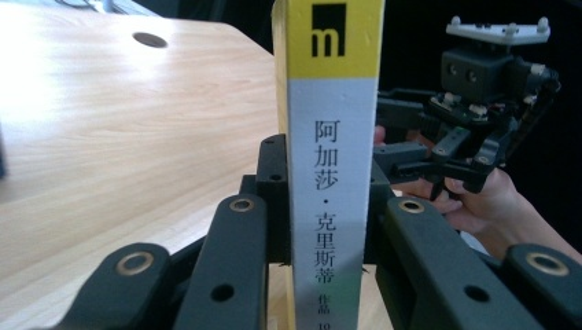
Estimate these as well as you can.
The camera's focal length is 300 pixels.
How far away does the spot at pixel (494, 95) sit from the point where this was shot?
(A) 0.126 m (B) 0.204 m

B

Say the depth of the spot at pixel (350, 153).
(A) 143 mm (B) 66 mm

B

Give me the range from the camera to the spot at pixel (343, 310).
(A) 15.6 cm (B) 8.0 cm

B

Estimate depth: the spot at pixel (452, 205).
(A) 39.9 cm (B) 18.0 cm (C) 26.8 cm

C

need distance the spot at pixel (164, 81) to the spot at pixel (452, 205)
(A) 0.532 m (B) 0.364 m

B

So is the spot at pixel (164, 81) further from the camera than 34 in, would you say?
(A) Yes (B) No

B

